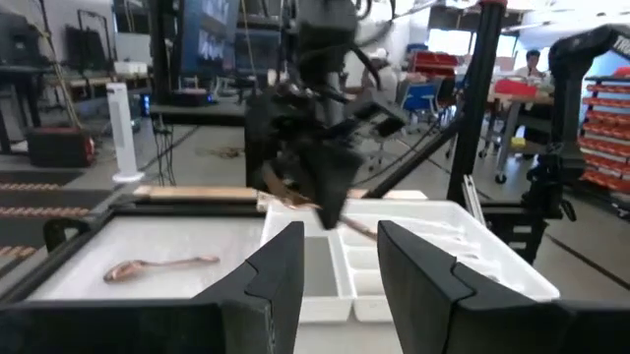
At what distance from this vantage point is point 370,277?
1.403 feet

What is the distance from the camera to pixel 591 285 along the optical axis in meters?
1.933

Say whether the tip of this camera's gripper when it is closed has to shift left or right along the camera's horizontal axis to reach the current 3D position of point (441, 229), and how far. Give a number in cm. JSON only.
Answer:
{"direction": "right", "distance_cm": 22.7}

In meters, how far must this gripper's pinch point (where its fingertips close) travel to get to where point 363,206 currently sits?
0.530

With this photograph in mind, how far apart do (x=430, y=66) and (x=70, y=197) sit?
15.339ft

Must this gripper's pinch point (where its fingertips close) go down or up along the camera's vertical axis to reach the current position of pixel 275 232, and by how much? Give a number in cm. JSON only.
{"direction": "down", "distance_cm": 7.5}

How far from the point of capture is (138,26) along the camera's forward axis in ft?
14.766

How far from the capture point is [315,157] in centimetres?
30.3

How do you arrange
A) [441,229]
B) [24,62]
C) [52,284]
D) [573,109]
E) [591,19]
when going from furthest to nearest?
[591,19]
[24,62]
[573,109]
[441,229]
[52,284]

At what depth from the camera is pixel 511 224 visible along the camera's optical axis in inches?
29.61

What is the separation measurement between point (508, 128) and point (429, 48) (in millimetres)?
1873

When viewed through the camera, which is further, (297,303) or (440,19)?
(440,19)

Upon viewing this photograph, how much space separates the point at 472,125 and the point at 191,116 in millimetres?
940

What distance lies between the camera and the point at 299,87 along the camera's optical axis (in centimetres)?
32.2

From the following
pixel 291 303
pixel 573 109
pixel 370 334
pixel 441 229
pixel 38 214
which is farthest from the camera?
pixel 38 214

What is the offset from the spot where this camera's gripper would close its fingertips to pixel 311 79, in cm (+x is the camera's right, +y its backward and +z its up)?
(-1.6, -22.3, 12.4)

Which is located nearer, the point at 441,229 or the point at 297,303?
the point at 297,303

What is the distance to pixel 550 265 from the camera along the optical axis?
6.989ft

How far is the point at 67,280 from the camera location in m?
0.451

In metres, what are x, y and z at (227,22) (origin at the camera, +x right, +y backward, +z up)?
(-0.404, -1.426, 0.711)

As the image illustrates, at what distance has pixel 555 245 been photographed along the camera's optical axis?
240.9 cm

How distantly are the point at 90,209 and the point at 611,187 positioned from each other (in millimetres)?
4705

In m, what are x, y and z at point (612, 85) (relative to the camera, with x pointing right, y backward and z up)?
(2.806, -3.006, 0.906)

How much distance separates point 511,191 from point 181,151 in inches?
149.29

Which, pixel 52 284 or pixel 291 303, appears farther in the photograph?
pixel 52 284

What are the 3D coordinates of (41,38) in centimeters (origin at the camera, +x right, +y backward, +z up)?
(-307.0, -351.8, 157.5)

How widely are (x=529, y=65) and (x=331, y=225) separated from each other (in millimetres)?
4940
